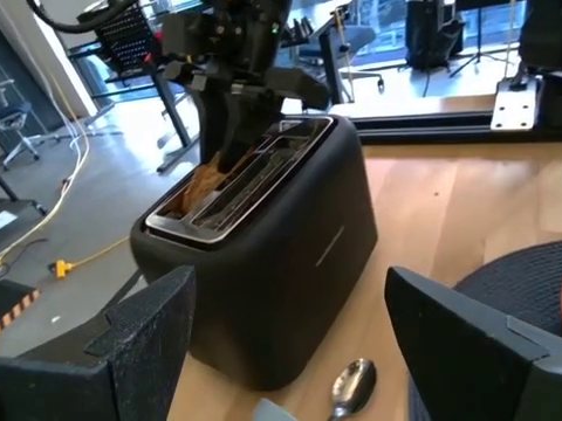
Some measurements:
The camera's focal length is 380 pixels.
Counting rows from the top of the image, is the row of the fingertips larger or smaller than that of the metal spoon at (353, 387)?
Smaller
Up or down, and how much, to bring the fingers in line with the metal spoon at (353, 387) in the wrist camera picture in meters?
0.195 m down
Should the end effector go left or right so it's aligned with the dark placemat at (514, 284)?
Right
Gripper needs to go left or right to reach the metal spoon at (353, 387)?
Right
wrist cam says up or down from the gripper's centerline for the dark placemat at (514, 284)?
Down
